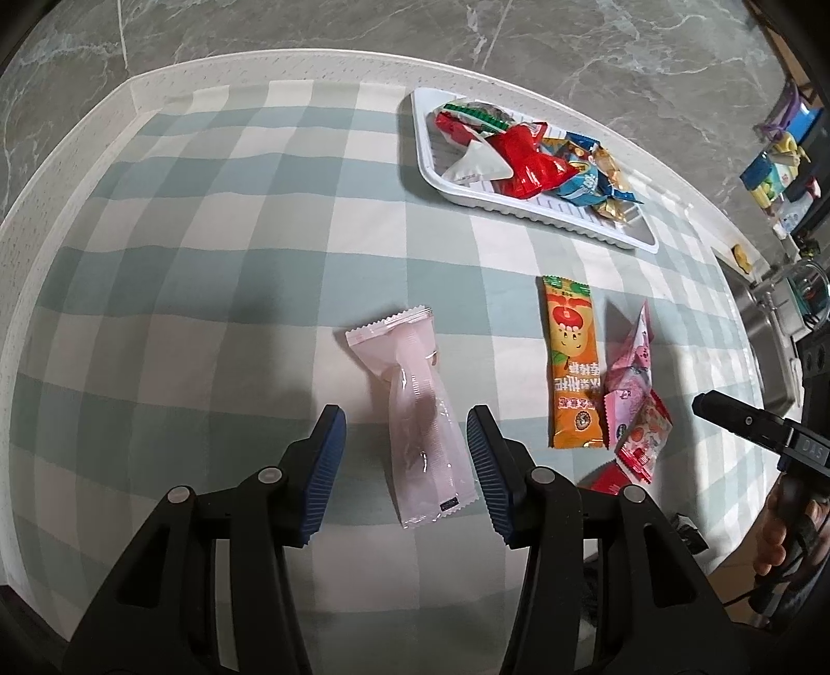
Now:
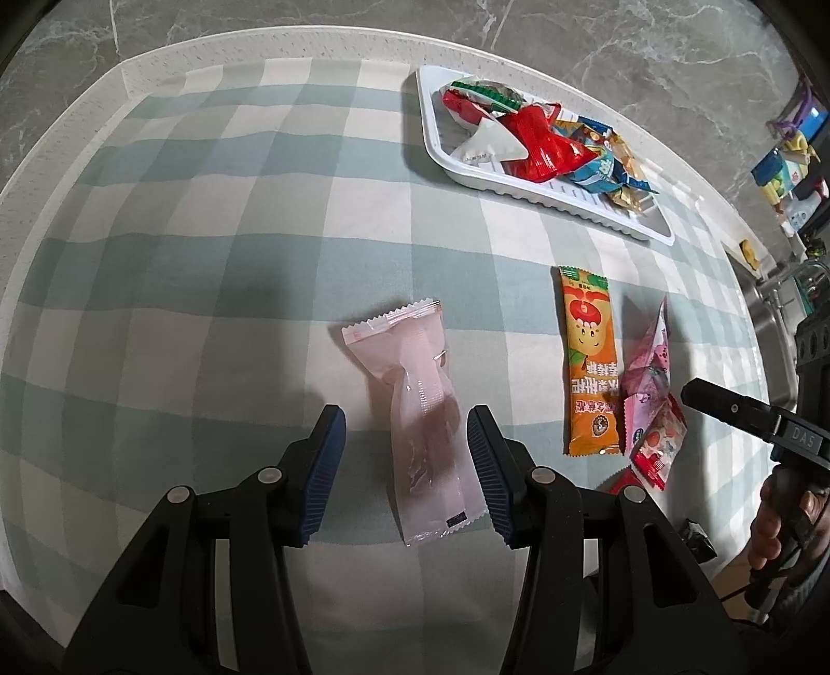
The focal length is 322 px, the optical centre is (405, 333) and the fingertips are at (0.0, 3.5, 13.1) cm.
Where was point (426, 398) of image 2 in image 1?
[419, 393]
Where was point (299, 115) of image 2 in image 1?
[302, 137]
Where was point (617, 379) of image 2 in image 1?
[599, 378]
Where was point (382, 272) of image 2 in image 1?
[380, 282]
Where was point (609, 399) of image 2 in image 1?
[591, 396]
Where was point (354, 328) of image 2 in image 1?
[356, 332]
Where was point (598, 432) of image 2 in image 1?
[581, 427]
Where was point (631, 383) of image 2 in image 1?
[613, 382]
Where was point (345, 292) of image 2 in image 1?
[347, 300]
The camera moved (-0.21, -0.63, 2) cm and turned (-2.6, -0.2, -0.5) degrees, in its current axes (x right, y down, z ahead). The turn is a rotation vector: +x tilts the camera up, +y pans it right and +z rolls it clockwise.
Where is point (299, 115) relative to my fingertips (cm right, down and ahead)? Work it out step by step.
Match in image 1: (302, 137)
Lens distortion: too large to triangulate
Depth by eye ≈ 22.0 cm
Right of the camera ≈ -9.1 cm
Down from the camera ≈ -18.8 cm
Offset = (right, down, depth) - fingertips = (-9.1, -18.8, 22.0) - (0.0, 3.5, 13.1) = (-9.1, -22.3, 8.9) cm
Between the fingers? no
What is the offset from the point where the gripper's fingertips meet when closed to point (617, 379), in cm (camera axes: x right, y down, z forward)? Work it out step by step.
Match in image 1: (599, 378)
Lens distortion: too large to triangulate
Depth by eye ≈ 17.3 cm
Right of the camera ≈ 13.7 cm
Down from the camera ≈ 3.0 cm
Offset = (right, down, depth) - fingertips = (13.7, 3.0, 17.3) - (0.0, 3.5, 13.1) = (13.7, -0.5, 4.2) cm
Between the fingers? no
